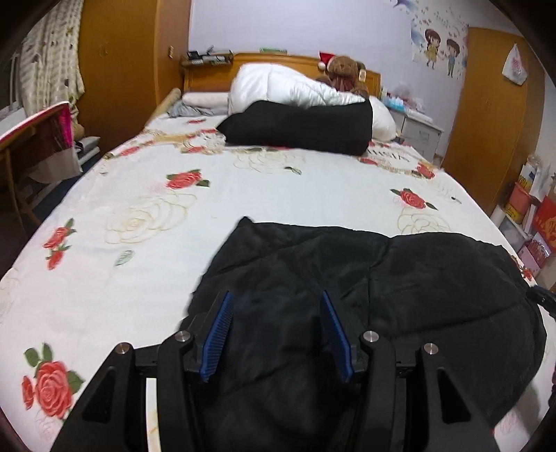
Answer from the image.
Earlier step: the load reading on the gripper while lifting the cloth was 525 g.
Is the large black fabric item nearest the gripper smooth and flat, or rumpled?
Rumpled

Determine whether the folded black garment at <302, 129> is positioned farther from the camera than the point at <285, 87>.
nope

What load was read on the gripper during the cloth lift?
525 g

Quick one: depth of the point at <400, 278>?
about 149 millimetres

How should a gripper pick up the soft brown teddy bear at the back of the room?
Grip it gently around its body and lift it without pulling on its limbs or ears.

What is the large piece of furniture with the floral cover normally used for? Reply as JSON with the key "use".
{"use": "sleeping"}

